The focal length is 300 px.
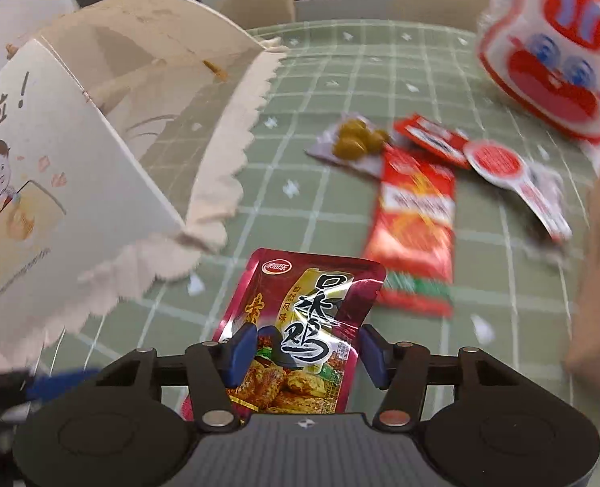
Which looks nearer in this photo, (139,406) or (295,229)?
(139,406)

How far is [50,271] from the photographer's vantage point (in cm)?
20.2

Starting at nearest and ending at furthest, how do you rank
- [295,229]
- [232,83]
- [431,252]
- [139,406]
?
[139,406] → [431,252] → [295,229] → [232,83]

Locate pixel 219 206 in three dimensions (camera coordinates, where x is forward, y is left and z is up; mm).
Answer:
(239, 66, 30)

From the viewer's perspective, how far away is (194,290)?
0.200 meters

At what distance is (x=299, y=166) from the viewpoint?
252mm

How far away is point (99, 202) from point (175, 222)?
73 mm

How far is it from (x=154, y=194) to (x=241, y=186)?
3.01 inches

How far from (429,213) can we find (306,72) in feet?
0.916

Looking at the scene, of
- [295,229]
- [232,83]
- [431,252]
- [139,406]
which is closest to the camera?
[139,406]

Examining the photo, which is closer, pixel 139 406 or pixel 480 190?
pixel 139 406

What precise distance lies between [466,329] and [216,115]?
1.100 ft

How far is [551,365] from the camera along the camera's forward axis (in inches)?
5.02

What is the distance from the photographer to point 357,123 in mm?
253

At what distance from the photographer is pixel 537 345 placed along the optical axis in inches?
5.43

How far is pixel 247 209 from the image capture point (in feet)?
0.765

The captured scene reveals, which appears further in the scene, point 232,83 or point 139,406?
point 232,83

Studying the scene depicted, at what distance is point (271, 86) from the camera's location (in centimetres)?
34.9

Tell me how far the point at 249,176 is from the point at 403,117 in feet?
0.545

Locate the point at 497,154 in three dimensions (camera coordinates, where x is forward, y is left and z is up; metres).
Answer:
(0.215, -0.173, 0.081)

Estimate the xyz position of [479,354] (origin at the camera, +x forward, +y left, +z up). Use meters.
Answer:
(0.075, -0.055, -0.034)

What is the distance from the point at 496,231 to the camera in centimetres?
18.9

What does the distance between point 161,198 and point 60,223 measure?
9.8 centimetres
